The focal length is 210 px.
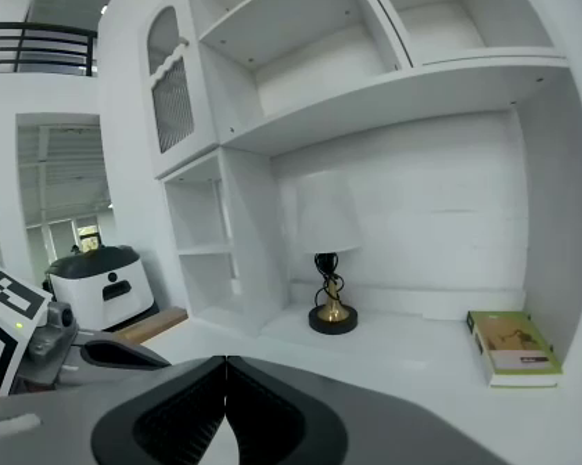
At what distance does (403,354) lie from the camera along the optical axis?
1.314ft

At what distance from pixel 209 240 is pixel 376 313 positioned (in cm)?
60.3

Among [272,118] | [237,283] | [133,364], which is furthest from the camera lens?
[237,283]

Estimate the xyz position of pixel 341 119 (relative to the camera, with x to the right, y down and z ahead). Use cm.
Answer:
(11.9, -24.5, 45.0)

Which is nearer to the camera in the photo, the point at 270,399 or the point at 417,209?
the point at 270,399

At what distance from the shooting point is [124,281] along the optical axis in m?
0.849

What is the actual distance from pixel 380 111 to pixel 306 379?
1.655 feet

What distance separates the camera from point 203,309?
26.30 inches

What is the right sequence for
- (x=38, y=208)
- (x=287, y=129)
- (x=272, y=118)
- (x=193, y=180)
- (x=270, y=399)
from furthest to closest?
(x=38, y=208)
(x=193, y=180)
(x=287, y=129)
(x=272, y=118)
(x=270, y=399)

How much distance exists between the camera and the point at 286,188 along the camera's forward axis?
67.6cm

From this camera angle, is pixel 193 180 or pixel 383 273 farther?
pixel 193 180

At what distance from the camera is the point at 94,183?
2888 millimetres

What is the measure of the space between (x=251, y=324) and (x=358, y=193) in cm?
45.6

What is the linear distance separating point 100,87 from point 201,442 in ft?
8.192

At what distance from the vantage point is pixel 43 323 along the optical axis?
0.269 ft

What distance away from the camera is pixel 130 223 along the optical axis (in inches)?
48.28

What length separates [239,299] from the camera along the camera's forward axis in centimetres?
75.4

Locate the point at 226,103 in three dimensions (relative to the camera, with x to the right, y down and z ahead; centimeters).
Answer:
(-14.8, -34.2, 48.8)

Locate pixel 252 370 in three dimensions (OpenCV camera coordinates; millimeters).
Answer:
(-14, 61, 81)

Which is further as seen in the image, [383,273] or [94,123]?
[94,123]

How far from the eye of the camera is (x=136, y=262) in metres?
0.968

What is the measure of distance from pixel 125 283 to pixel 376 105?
1.249m

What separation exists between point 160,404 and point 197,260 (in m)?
0.684
